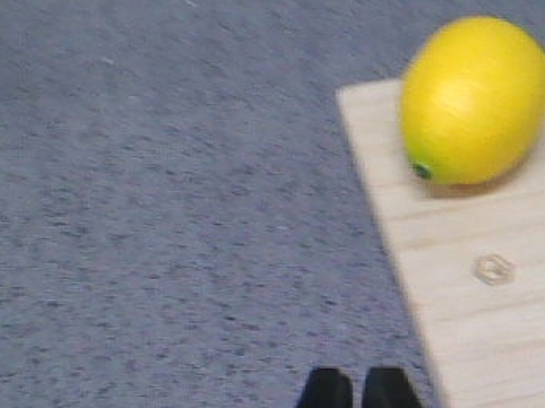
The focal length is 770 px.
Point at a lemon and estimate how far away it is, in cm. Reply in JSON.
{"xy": [474, 96], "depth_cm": 33.9}
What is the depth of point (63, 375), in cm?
33.1
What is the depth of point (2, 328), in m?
0.35
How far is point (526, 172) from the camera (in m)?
0.39
